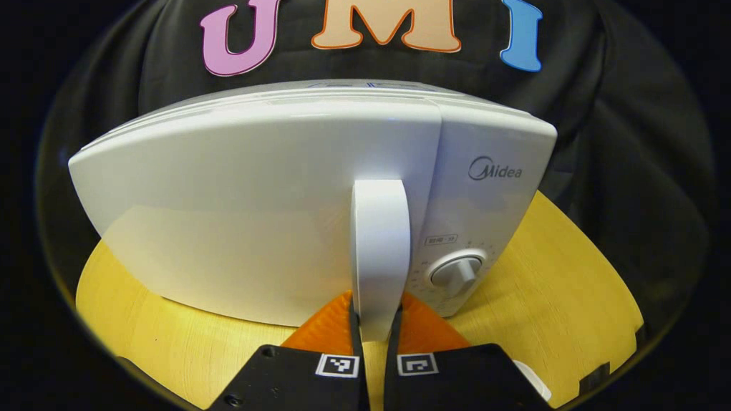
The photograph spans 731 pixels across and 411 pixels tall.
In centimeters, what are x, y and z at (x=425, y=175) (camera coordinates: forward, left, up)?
(9.3, -2.5, 1.4)

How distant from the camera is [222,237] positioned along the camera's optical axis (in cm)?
11.6

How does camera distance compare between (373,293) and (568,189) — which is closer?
(373,293)

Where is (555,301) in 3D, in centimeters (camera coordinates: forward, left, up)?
(21.1, -26.5, -16.1)

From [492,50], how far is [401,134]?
0.598 m

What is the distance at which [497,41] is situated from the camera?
36.1 centimetres

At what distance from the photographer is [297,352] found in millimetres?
70

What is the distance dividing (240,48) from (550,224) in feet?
2.915

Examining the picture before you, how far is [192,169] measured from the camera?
8.7 centimetres

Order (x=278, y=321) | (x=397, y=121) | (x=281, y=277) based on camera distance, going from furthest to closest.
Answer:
1. (x=278, y=321)
2. (x=281, y=277)
3. (x=397, y=121)

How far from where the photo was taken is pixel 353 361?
67 millimetres

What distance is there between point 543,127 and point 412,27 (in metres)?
0.522

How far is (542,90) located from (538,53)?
0.132 metres

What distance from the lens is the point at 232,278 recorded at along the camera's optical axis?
5.63 inches

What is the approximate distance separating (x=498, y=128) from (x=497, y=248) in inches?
3.67

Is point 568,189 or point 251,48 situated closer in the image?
point 251,48

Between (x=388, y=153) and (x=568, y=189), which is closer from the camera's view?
(x=388, y=153)

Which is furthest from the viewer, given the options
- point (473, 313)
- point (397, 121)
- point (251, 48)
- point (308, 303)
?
point (251, 48)

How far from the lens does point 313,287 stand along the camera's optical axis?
0.146 m

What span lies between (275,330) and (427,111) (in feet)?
0.872

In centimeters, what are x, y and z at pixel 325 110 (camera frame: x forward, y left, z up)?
(7.7, 1.5, 3.9)

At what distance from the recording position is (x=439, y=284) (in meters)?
0.145

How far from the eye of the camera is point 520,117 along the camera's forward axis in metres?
0.081
